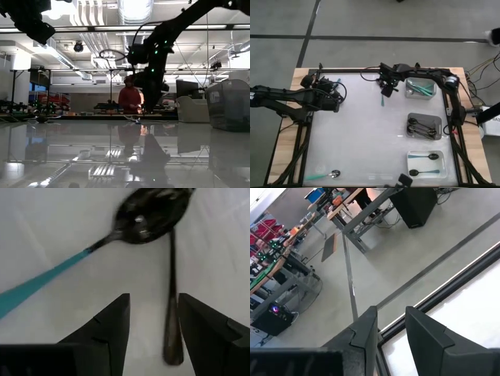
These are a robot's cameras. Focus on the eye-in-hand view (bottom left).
Query: Is the gripper more to the left than the teal handle at pixel (37,282) is? (Y/N)
Result: N
Query: Does the all-metal spoon at pixel (173,302) appear on the left or right relative to the tool tip?
Result: right
Query: Question for the scene: gripper goes 2cm ahead in its facing direction — is the teal handle at pixel (37,282) still beyond it? (Y/N)
Result: Y
